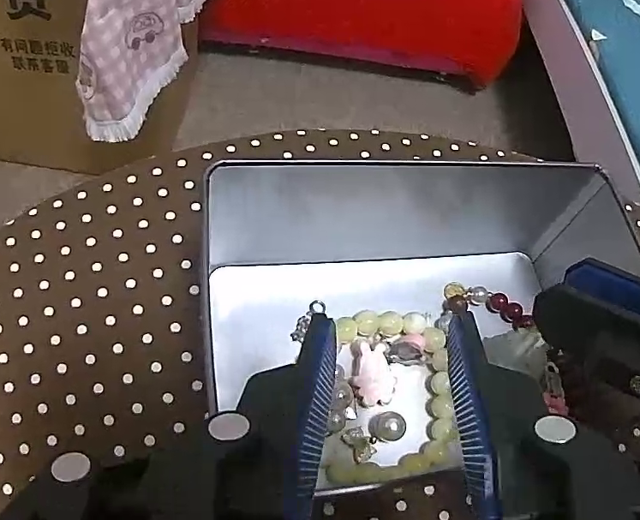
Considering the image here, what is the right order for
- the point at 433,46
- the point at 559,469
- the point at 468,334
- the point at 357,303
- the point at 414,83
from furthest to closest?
1. the point at 414,83
2. the point at 433,46
3. the point at 357,303
4. the point at 468,334
5. the point at 559,469

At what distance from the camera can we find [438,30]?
1158 millimetres

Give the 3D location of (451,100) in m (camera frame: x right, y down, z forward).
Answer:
(0.344, -0.422, 1.332)

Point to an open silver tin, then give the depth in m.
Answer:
(393, 215), 0.186 m

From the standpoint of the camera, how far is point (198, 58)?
4.139ft

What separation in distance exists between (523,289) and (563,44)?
3.210 ft

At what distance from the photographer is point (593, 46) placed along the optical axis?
882 millimetres

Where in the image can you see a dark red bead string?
(500,302)

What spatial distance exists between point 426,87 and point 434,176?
1.274m

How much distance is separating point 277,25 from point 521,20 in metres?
0.592

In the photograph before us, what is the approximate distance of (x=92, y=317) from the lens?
0.630 feet

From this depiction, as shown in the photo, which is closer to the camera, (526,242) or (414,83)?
(526,242)

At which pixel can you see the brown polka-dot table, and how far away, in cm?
[49, 331], 18.6 cm

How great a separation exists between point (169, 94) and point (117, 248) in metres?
0.937

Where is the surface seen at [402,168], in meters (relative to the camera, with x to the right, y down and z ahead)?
(0.025, -0.028, 0.161)

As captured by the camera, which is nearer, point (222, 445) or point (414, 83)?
point (222, 445)

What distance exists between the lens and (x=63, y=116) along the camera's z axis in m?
0.909

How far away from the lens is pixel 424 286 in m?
0.218

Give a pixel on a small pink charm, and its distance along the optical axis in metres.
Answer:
[372,373], 0.189 metres

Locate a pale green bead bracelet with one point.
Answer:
[434, 402]

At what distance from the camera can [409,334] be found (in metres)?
0.198

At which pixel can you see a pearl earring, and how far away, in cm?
(389, 427), 18.3 cm

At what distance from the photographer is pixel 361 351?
192 mm
